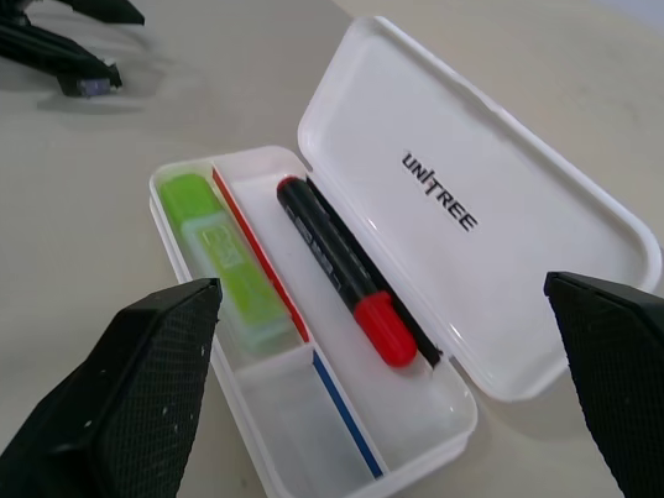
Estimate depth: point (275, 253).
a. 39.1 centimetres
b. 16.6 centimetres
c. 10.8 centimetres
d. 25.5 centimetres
d
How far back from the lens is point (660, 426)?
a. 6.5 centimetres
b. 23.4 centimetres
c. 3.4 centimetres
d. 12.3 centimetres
a
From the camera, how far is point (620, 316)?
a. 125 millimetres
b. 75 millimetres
b
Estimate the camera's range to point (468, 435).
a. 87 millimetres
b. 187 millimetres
b
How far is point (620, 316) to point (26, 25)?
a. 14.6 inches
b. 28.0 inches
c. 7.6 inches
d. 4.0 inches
a
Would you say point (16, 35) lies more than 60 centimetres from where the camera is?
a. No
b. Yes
a
